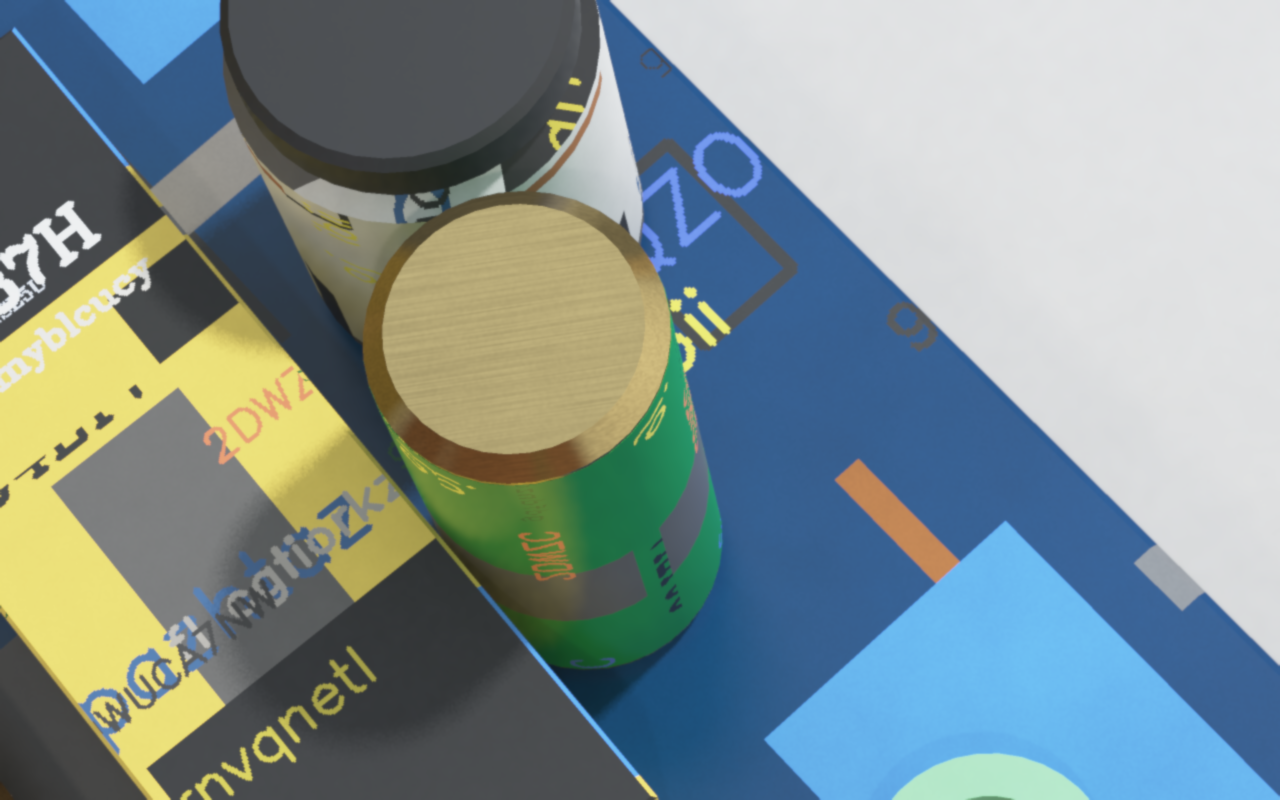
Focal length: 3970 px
[request] How far apart, point to point, are point (x=398, y=412) and point (x=499, y=150), in centimetres?
[reply] 6.3
[request] Check whether the distance from the camera to the can @ (x=549, y=422) exceeds 100 centimetres. Return a boolean.
[reply] False
[request] What's the z-distance of point (x=383, y=459) from the camera, in centimetres?
[reply] 81.0
[request] At what distance from the camera does point (x=499, y=150) appear, in centimetres?
[reply] 71.2
[request] How much distance separates the camera from point (x=398, y=412), in centimetres?
[reply] 67.3
